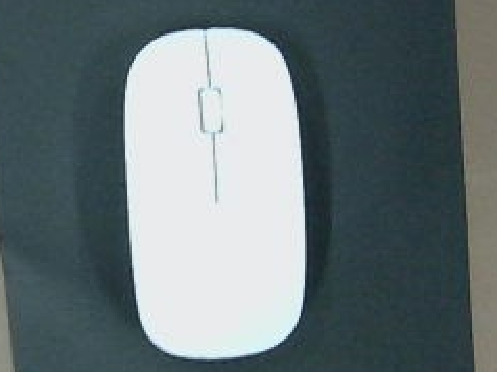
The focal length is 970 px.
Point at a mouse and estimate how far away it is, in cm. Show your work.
Pixel: (216, 218)
Endpoints: (207, 27), (222, 357)
Apparent span = √((222 - 207)² + (357 - 27)²) = 330 px
True span ≈ 11.1 cm
Depth = focal length × true span / apparent span = 970 × 11.1 / 330 = 32.6 cm
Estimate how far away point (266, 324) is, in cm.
32.8
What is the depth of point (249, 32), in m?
0.336
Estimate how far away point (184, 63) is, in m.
0.318
